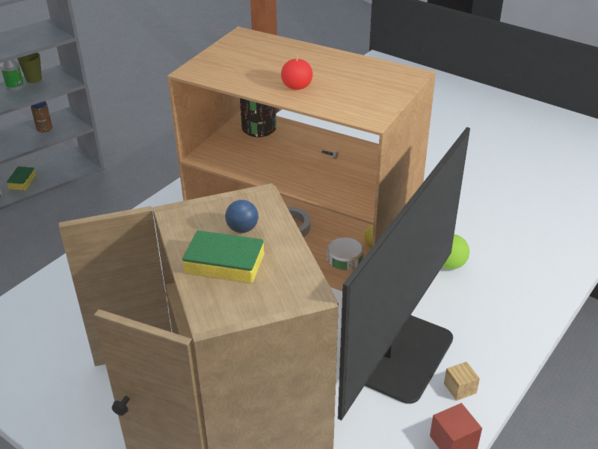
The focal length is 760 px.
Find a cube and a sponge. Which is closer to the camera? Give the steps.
Cube: at (455, 429), depth ~ 135.1 cm
Sponge: at (223, 256), depth ~ 121.2 cm
Comparison: 121.2 < 135.1
Answer: sponge
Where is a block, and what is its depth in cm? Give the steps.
Location: (461, 381)
Endpoints: (456, 365), (467, 396)
Apparent size = sqrt((467 - 456)**2 + (396 - 365)**2) = 33 px
Physical size ~ 6.1 cm
Distance from the camera = focal length * physical size / apparent size = 760 * 6.1 / 33 = 140.5 cm
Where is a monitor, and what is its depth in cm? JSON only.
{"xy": [398, 292], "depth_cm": 141.1}
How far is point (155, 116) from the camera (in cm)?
363.6
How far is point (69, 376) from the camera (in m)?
1.53
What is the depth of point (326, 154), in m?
1.76
